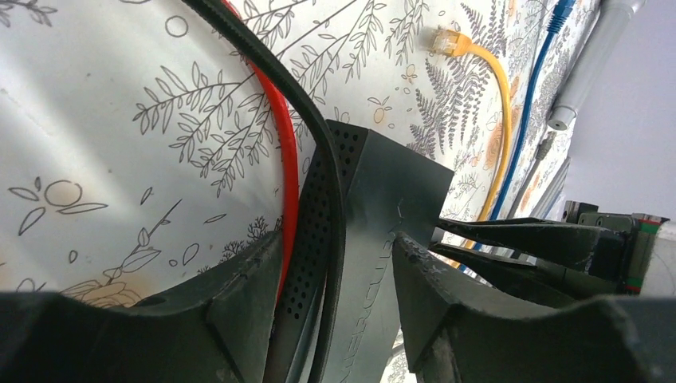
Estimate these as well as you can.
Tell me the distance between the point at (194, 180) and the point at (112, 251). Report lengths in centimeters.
I'd say 3.2cm.
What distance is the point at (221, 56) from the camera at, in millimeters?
110mm from the camera.
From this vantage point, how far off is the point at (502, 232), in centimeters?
About 20.0cm from the camera.
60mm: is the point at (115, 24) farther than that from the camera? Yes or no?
yes
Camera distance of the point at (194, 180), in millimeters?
Roughly 116mm from the viewpoint.
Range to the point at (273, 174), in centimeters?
14.0cm, roughly.
